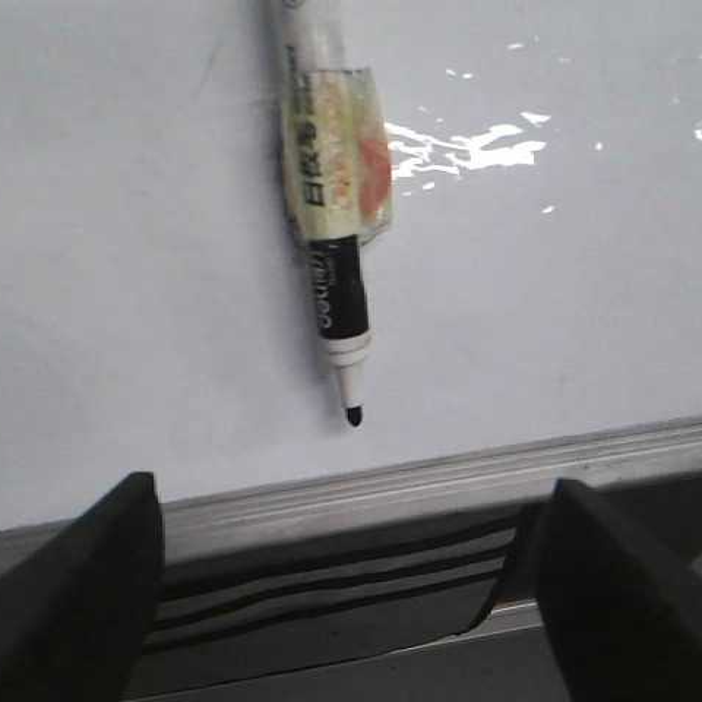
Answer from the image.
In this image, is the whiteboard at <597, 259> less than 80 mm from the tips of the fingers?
No
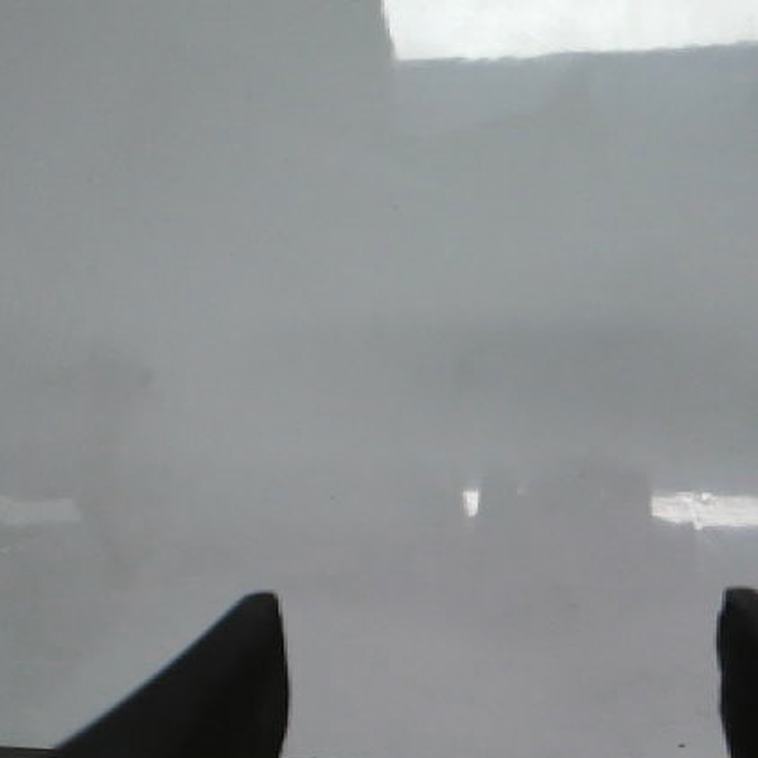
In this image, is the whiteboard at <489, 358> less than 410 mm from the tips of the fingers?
Yes
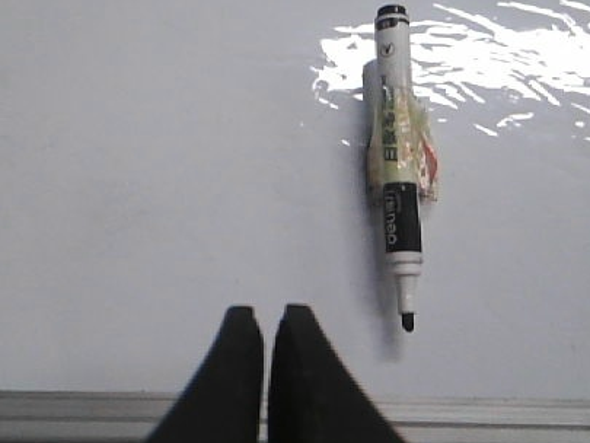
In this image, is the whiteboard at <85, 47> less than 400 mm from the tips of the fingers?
Yes
